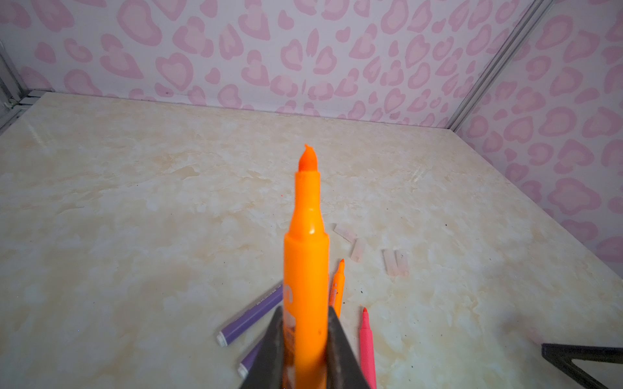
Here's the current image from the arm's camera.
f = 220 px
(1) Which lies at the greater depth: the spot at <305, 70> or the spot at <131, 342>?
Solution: The spot at <305, 70>.
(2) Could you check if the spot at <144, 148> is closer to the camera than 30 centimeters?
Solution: No.
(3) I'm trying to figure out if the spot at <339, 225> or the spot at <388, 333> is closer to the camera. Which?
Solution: The spot at <388, 333>.
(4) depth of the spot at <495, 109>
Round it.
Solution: 71 centimeters.
